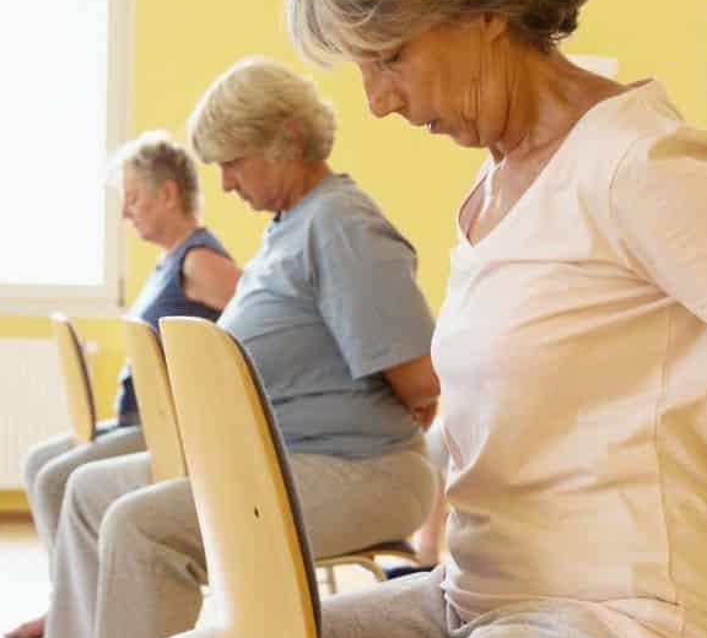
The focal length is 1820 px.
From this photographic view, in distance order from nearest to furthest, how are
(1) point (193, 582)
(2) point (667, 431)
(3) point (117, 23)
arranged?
(2) point (667, 431), (1) point (193, 582), (3) point (117, 23)

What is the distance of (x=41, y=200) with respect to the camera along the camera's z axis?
681 cm

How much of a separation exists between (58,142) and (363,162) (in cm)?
113

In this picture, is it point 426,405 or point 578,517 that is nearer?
point 578,517

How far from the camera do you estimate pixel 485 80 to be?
1.67m

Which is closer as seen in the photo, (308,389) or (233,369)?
(233,369)

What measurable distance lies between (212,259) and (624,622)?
269cm

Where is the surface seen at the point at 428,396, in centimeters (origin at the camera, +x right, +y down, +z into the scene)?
(12, 13, 300)

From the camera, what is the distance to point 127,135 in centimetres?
677

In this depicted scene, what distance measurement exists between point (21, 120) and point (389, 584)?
5221 millimetres

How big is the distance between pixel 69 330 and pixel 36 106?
98.9 inches

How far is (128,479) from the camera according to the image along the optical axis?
3470mm

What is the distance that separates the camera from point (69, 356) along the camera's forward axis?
4427 mm

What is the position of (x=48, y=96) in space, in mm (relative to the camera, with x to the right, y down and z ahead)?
(-1117, -816, 6775)

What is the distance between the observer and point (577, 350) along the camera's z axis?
5.00 feet

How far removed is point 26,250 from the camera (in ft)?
22.3

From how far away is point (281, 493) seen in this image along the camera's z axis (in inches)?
59.2

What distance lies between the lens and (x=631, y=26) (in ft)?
23.1

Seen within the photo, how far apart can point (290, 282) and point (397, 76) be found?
1.44 metres

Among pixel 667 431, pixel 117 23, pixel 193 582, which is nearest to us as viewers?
pixel 667 431

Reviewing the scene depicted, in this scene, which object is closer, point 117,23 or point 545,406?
point 545,406

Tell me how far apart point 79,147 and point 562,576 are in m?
5.45

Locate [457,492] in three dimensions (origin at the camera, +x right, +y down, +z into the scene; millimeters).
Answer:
(94, 158, 1652)
